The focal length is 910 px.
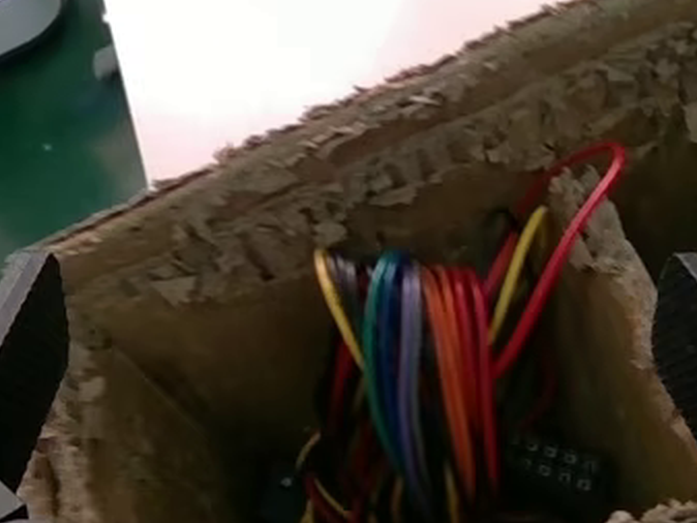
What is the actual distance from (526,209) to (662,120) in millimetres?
36

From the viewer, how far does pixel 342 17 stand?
2.220ft

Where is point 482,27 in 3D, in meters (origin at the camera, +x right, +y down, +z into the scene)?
(0.092, -0.161, 0.620)

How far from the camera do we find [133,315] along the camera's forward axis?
220 millimetres

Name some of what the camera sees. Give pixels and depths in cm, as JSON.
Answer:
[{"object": "box", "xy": [451, 160], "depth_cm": 20.6}]

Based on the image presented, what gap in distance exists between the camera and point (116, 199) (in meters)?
1.722

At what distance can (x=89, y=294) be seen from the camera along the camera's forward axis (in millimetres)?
213

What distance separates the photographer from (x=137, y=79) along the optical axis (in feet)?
2.357

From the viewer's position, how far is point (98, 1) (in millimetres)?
2078

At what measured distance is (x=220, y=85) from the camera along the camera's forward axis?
684 millimetres

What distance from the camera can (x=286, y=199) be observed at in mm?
205

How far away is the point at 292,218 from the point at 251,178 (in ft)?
0.047

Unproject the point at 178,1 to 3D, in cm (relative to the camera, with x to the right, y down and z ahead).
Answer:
(-14.6, -22.4, 76.0)

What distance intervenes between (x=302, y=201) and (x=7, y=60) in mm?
2109

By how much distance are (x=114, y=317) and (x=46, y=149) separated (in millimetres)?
1770
